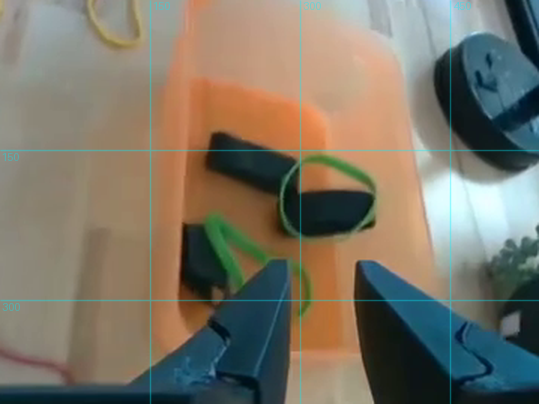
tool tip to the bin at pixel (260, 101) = 0.22 metres
